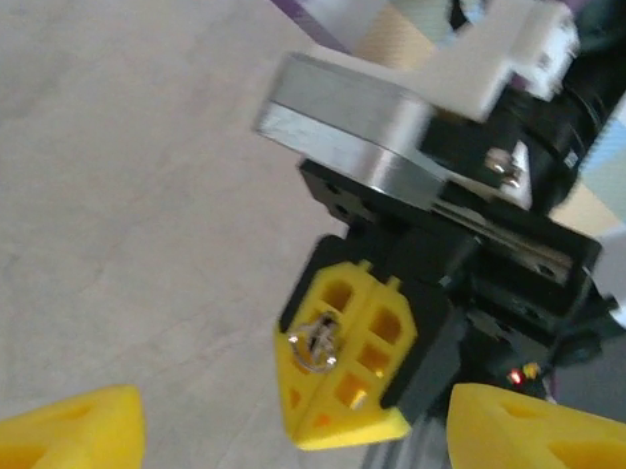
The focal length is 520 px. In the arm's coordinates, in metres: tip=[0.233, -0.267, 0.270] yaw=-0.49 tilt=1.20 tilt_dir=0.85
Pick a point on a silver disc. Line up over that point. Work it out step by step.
Silver disc: at (315, 344)
Going straight down, the gripper lands: below the image
Error right in the image: about 0.040 m
Error up in the image: about 0.045 m
Image right, in the arm's axes = (cos(yaw), sin(yaw)) = (cos(-0.49), sin(-0.49)) = (0.882, -0.471)
Image up, in the arm's axes = (-sin(yaw), cos(yaw)) = (0.471, 0.882)
Move = error right * image right + error up * image up = 0.040 * (0.882, -0.471) + 0.045 * (0.471, 0.882) = (0.056, 0.021) m
Goal = tip + move = (0.233, -0.267) + (0.056, 0.021) = (0.289, -0.246) m
Length of the move = sqrt(0.056^2 + 0.021^2) = 0.060 m
Lined up already (within 0.02 m)? 0.060 >= 0.02, so no
